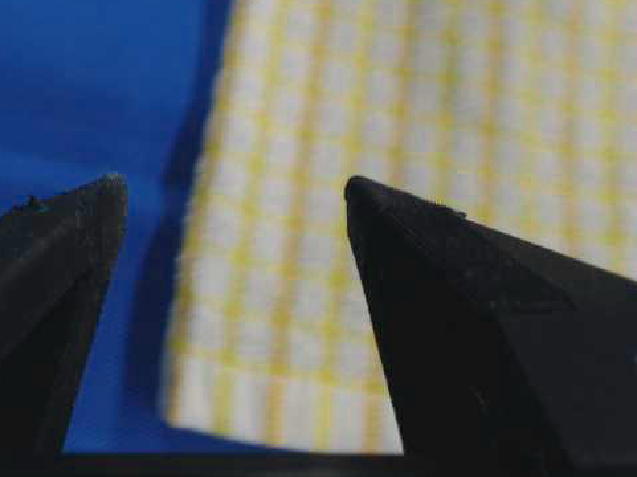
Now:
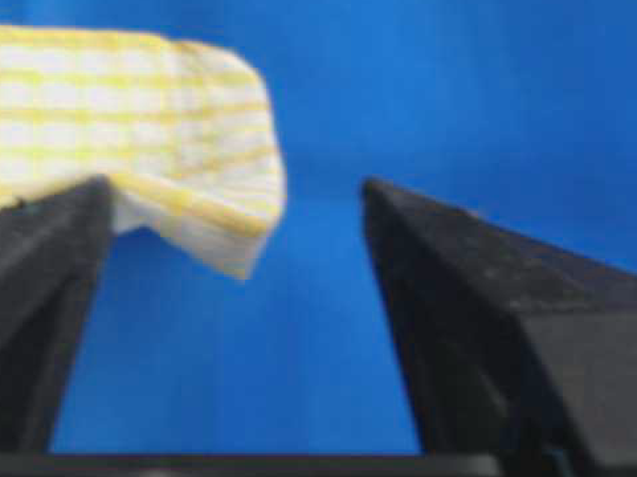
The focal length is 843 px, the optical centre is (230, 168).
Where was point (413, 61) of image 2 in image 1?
out of view
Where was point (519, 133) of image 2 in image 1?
out of view
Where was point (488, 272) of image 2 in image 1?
on the gripper
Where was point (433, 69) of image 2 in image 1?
out of view
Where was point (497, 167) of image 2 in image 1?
out of view
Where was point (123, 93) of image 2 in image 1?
out of view
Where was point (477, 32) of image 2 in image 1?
out of view
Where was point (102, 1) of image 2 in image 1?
out of view
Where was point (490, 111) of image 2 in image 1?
out of view
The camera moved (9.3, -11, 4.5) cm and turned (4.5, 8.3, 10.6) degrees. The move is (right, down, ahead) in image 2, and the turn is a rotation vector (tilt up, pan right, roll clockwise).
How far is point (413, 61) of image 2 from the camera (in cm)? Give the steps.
Same point in image 1: out of view, so can't triangulate
Depth by eye ~ 29.9 cm
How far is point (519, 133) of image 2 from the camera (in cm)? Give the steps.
Same point in image 1: out of view, so can't triangulate
Depth by eye ~ 29.8 cm
